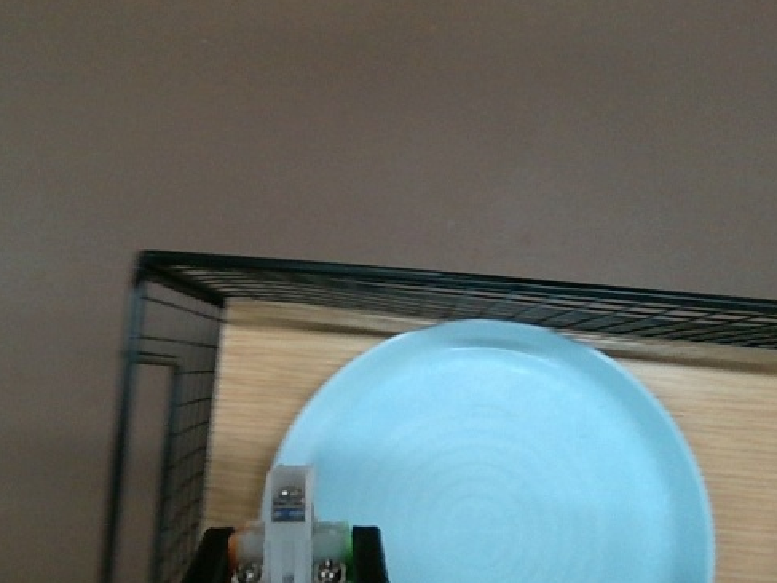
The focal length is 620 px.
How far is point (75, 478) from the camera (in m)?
0.451
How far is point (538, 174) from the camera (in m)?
0.436
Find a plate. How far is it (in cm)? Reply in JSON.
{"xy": [524, 478], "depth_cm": 28.6}
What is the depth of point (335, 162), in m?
0.448
